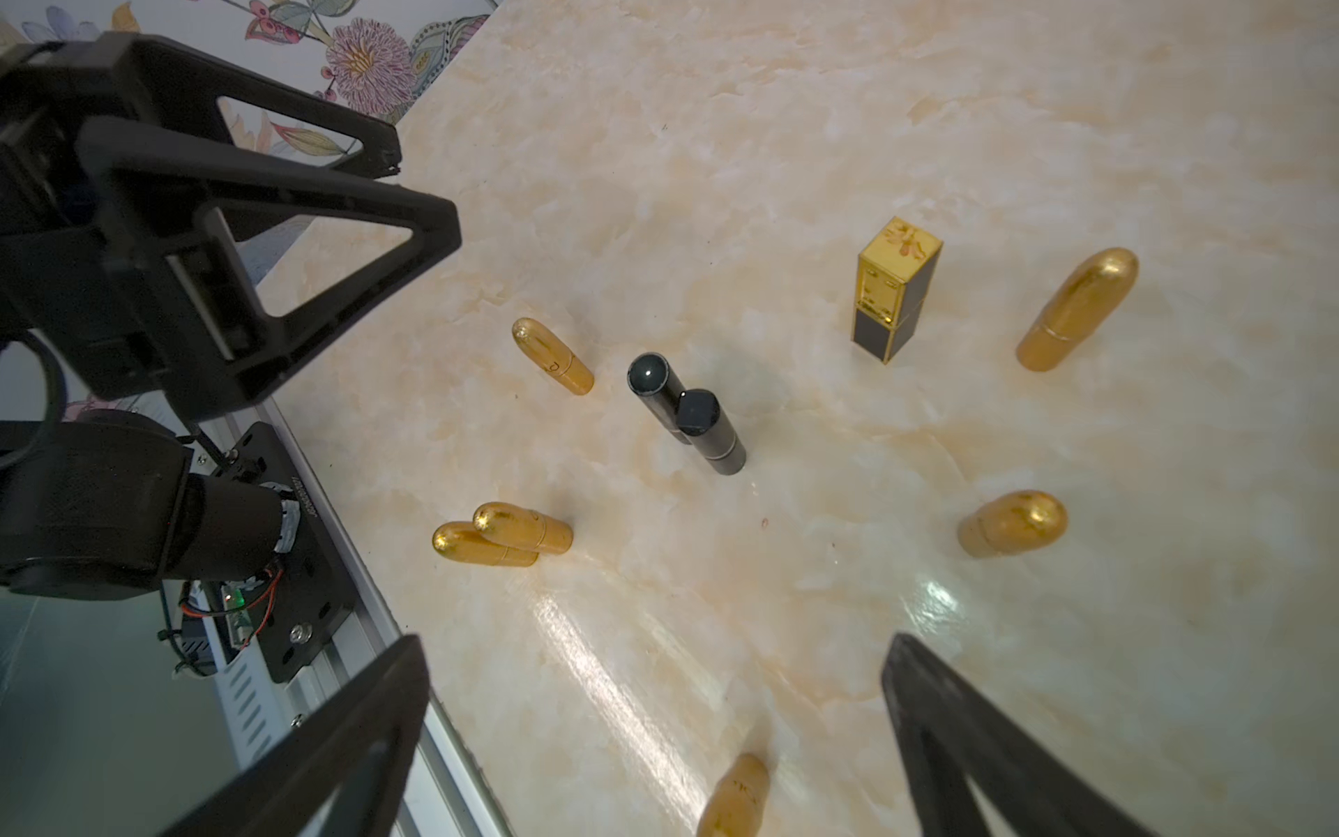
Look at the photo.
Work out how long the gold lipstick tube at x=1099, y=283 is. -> 7 centimeters
